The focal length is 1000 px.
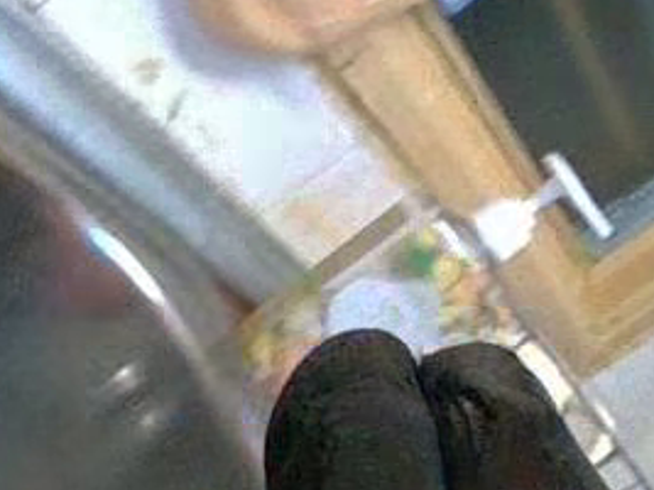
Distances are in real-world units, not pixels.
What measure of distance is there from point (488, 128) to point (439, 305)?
20.4cm

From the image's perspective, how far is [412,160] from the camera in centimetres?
59.8

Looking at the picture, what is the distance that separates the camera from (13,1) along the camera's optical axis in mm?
422

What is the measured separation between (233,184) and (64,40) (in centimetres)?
13.0

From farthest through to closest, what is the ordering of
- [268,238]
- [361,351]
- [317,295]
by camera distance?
[268,238] → [317,295] → [361,351]

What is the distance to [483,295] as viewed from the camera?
1.586 ft

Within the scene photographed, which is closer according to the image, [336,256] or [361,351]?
[361,351]

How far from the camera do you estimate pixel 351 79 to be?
0.54 metres

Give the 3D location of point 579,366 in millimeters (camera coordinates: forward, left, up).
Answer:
(825, -211, -102)

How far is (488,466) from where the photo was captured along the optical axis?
0.07 m

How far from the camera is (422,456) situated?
0.237 ft

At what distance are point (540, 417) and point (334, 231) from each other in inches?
20.49

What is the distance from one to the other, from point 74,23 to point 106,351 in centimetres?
14.9

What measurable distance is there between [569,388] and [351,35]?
258 mm

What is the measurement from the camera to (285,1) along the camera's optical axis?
18.29 inches

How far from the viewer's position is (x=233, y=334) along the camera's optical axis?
18.73 inches

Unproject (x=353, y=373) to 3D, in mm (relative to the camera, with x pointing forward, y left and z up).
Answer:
(84, -2, -11)

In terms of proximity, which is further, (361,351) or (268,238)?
(268,238)

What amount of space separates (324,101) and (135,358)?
7.39 inches

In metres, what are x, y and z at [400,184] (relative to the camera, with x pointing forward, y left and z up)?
(0.604, -0.044, 0.035)

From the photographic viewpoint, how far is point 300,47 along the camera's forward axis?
1.607 feet

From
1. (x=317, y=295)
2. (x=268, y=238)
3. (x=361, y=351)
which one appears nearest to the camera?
(x=361, y=351)
